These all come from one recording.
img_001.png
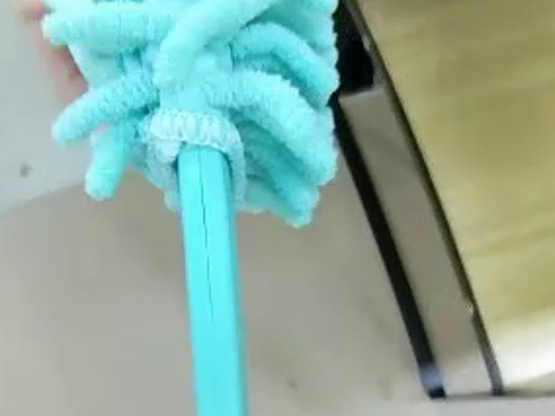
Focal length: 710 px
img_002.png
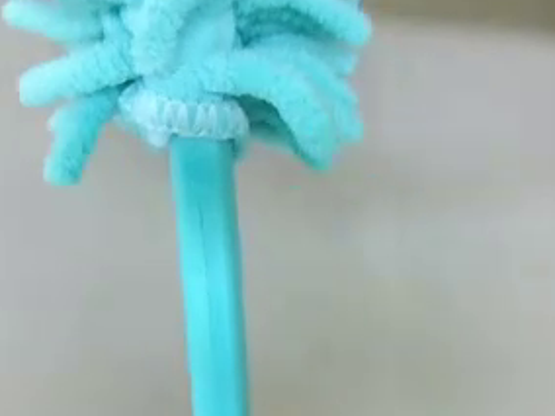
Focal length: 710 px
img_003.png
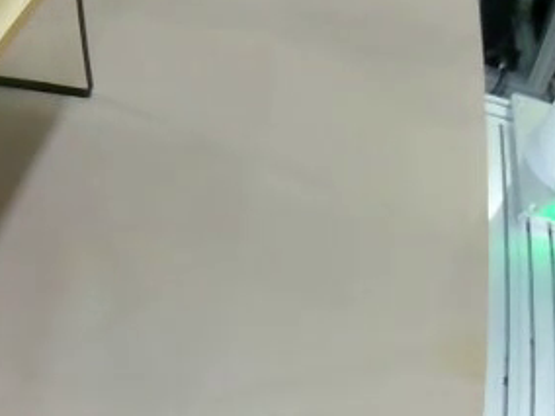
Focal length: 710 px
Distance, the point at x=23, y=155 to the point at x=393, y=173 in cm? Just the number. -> 34.1
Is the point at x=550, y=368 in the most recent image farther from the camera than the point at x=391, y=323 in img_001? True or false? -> True
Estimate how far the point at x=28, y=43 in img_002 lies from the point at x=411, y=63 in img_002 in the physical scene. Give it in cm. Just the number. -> 19.3
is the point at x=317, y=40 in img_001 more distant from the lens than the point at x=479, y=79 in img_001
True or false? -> False
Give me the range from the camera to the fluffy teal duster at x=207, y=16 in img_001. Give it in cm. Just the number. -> 13.4
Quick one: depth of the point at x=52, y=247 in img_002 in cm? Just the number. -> 34.8
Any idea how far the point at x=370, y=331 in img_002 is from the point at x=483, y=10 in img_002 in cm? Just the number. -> 16.6
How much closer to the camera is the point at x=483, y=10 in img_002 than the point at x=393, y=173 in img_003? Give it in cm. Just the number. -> 32.9
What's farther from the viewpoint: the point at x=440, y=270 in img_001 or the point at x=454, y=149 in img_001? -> point at x=440, y=270 in img_001
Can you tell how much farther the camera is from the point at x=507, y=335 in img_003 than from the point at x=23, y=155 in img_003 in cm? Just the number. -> 11.4
